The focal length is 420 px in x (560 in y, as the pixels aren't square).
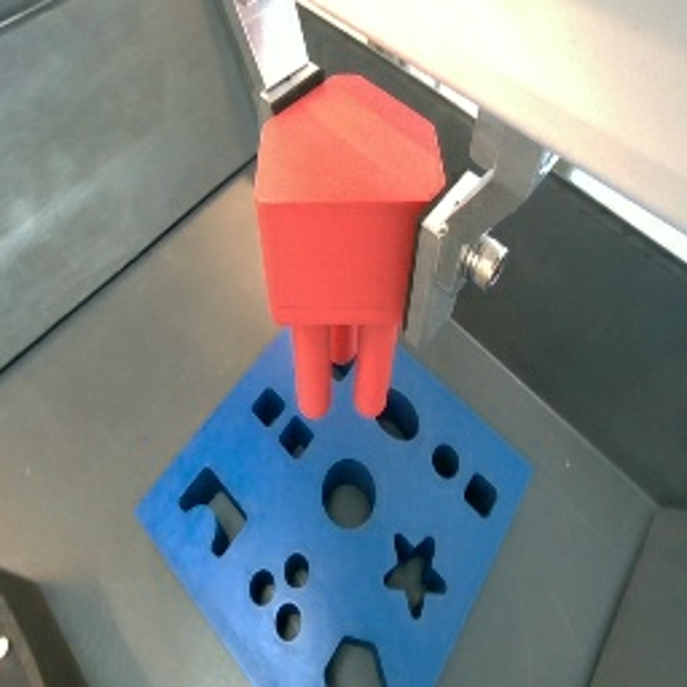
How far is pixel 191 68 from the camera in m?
0.468

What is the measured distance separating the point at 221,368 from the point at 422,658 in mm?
270

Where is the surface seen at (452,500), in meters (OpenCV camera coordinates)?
(0.092, 0.093, 0.329)

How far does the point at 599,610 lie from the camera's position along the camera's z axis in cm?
34.3

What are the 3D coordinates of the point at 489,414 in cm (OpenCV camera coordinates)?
(15.2, 5.3, 41.3)

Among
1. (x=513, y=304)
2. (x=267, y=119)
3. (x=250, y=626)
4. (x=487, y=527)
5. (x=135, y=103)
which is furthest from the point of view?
(x=135, y=103)

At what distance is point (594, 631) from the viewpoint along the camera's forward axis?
336 millimetres

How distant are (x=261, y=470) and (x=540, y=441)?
10.47 inches

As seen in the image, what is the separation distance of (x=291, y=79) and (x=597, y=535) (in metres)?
0.389

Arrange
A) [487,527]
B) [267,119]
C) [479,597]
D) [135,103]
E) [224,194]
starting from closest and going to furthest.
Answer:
[267,119]
[487,527]
[479,597]
[135,103]
[224,194]

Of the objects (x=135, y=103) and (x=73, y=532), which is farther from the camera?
(x=135, y=103)

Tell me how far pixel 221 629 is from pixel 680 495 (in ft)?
1.261

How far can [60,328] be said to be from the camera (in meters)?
0.449

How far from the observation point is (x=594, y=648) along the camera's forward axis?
33.2 centimetres

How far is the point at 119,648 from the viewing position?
32.8cm

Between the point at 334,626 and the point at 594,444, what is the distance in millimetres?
281

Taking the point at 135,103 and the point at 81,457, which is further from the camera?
the point at 135,103

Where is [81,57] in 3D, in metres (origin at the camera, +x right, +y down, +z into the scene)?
(-0.233, -0.197, 0.381)

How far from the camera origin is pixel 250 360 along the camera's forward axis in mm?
435

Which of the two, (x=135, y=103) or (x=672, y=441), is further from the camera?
(x=135, y=103)

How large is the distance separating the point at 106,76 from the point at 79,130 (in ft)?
0.154

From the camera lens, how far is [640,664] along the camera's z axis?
0.960 feet

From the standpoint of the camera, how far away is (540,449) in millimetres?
399
